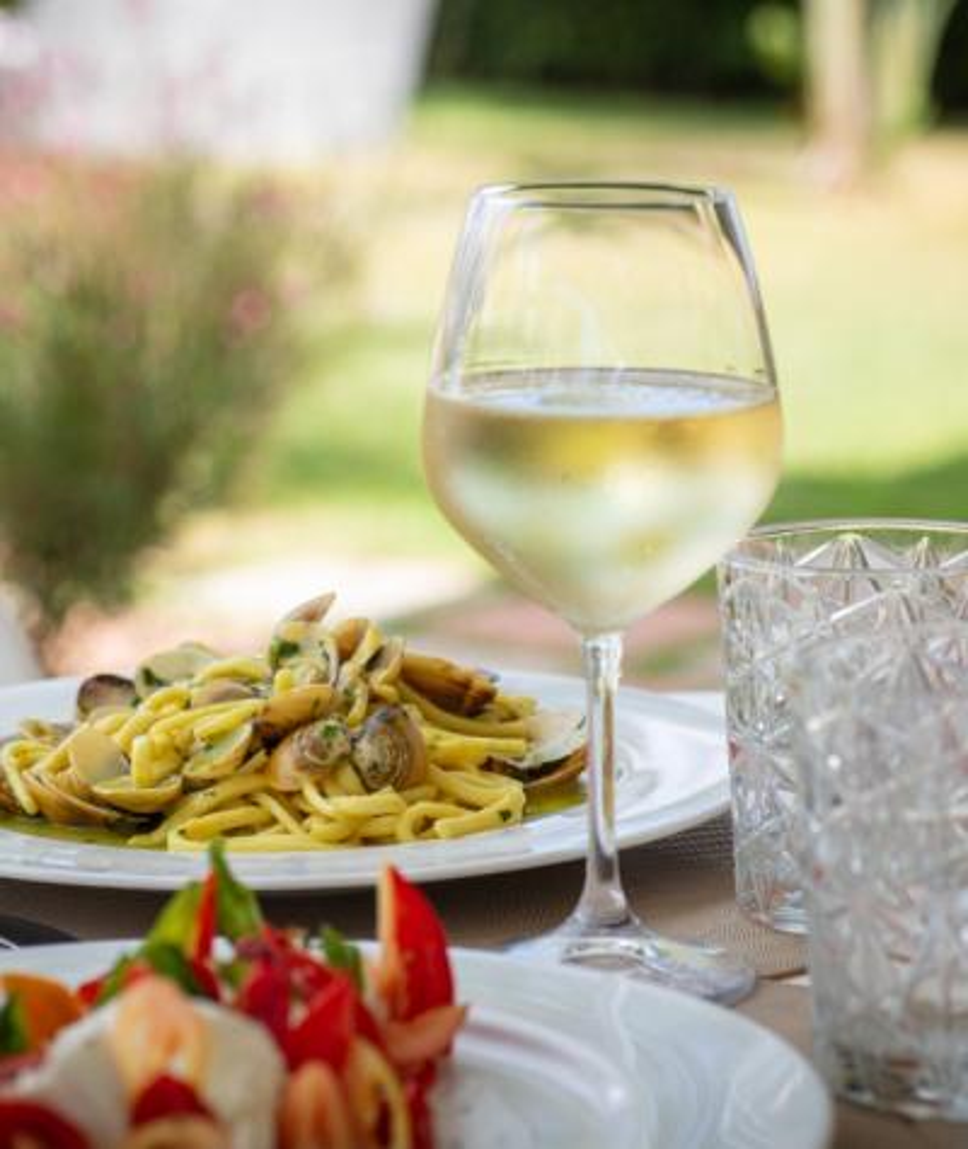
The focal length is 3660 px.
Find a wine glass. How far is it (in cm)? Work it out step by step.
Location: (606, 453)
Edges: (591, 185), (627, 968)
Size in pixels = sqrt((627 - 591)^2 + (968 - 185)^2) = 784 px
Physical size ≈ 21.9 cm
Depth = focal length * physical size / size in pixels = 3660 * 21.9 / 784 = 102.2 cm
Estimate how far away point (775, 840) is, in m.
1.06
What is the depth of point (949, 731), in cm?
89.7
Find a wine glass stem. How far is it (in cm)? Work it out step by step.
Location: (601, 787)
Edges: (601, 634), (601, 927)
Size in pixels = 927 - 634 = 293 px
Physical size ≈ 8.2 cm
Depth = focal length * physical size / size in pixels = 3660 * 8.2 / 293 = 102.4 cm
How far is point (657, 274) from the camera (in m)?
1.02
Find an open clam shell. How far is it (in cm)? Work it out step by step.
Location: (548, 751)
Edges: (514, 777), (584, 719)
Size in pixels = sqrt((584 - 514)^2 + (777 - 719)^2) = 91 px
Physical size ≈ 2.9 cm
Depth = focal length * physical size / size in pixels = 3660 * 2.9 / 91 = 116.6 cm
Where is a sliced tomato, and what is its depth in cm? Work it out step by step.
Location: (410, 949)
Edges: (390, 867), (422, 1012)
Size in pixels = sqrt((422 - 390)^2 + (1012 - 867)^2) = 148 px
Physical size ≈ 3.5 cm
Depth = focal length * physical size / size in pixels = 3660 * 3.5 / 148 = 86.6 cm
